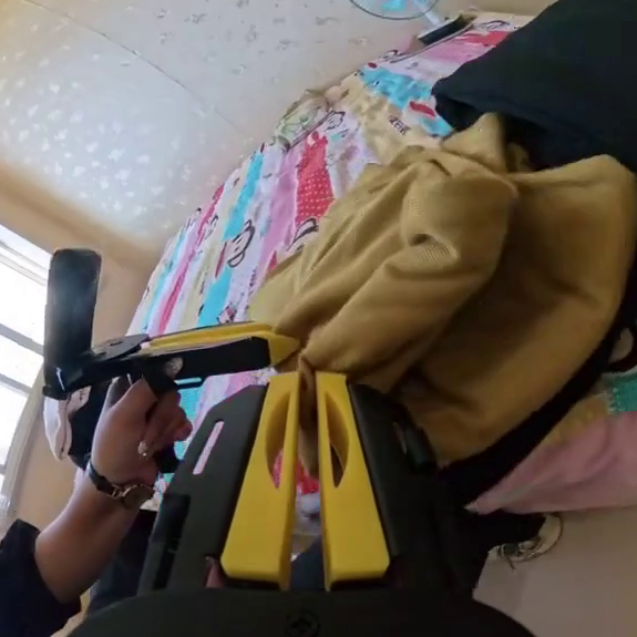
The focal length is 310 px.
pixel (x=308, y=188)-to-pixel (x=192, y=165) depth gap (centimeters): 82.7
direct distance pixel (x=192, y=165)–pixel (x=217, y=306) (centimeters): 121.0
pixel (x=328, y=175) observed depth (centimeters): 58.9
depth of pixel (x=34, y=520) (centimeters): 86.2
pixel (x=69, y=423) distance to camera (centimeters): 64.9
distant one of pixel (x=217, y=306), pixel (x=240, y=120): pixel (x=240, y=120)
